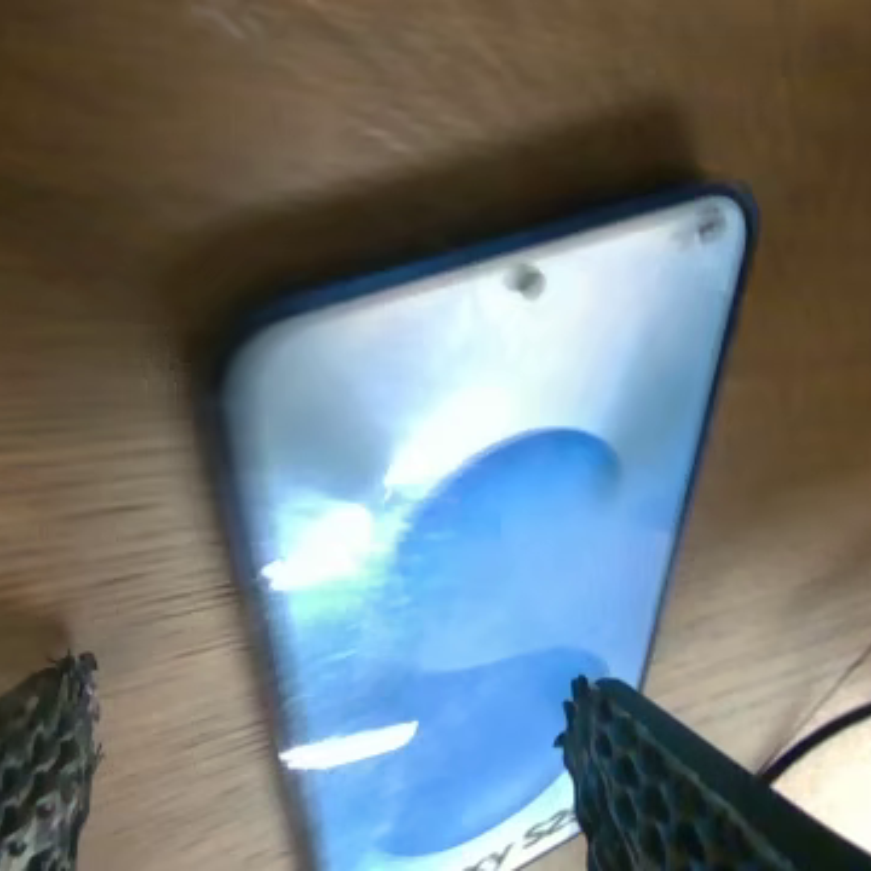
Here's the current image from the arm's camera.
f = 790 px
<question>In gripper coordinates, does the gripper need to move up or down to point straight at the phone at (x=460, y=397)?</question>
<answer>Up</answer>
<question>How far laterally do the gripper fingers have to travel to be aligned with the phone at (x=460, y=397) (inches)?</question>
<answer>0.6 in right</answer>
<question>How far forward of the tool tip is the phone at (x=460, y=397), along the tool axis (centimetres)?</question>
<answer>Approx. 1.7 cm</answer>
